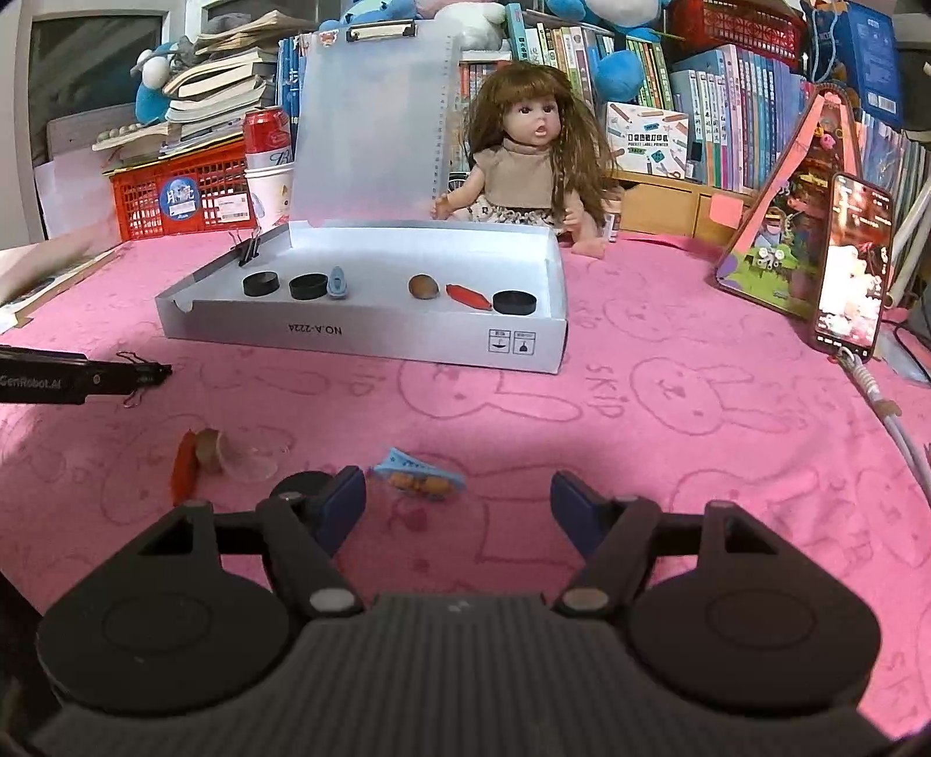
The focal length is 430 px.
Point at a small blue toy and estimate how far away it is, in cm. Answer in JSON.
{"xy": [399, 469], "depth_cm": 17.8}
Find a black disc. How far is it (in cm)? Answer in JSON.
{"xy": [256, 285], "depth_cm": 34.6}
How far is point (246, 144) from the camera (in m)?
0.479
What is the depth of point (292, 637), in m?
0.047
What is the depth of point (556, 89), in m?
0.410
